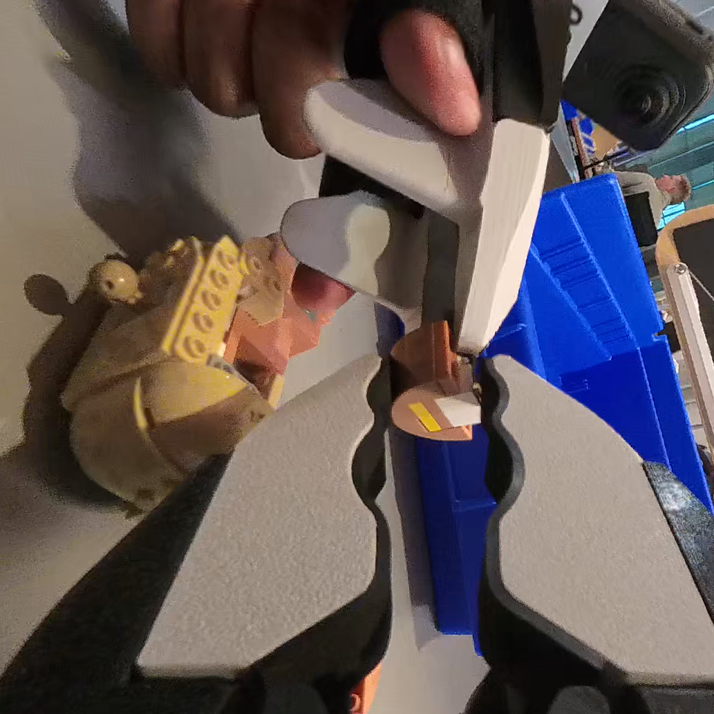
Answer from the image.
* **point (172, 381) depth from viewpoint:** 13 centimetres
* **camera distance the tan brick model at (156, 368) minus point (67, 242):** -3 centimetres
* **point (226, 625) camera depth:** 7 centimetres
